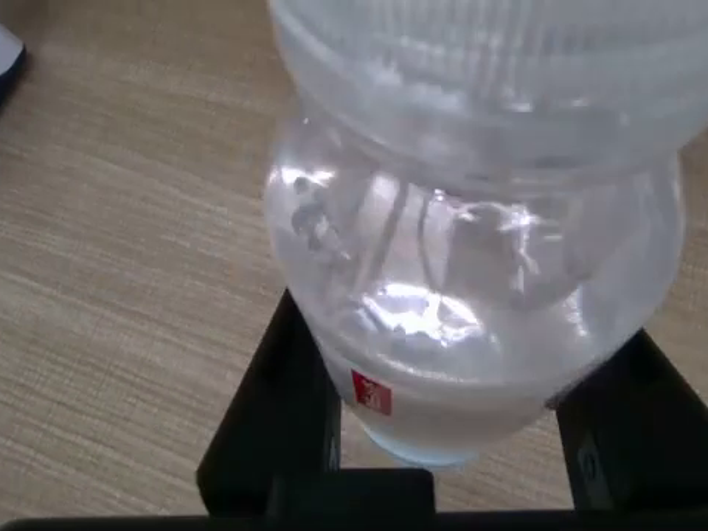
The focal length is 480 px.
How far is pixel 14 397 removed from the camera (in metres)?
0.245

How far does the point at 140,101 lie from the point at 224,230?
103 millimetres

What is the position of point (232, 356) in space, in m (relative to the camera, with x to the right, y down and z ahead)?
(-0.059, 0.044, 0.242)

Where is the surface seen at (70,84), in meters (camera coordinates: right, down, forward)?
(-0.171, -0.110, 0.305)

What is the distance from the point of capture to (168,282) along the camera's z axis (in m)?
0.257

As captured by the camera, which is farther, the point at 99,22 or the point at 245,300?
the point at 99,22

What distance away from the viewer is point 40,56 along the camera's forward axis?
1.032 feet

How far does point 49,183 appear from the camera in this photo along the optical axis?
283 mm

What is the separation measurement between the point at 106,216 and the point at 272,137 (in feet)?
0.324

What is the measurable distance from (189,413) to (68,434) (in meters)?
0.057

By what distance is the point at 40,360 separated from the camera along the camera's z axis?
0.819 feet

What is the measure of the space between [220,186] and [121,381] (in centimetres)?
11.1

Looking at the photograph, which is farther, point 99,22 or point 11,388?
point 99,22

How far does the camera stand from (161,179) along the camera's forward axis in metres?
0.277

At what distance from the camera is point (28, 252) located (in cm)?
27.0

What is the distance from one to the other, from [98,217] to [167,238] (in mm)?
42

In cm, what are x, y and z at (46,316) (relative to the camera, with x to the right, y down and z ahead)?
(-15.5, 2.6, 25.7)

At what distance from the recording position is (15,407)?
243 millimetres

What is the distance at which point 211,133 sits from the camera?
0.284 meters

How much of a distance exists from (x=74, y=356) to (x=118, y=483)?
0.066 meters
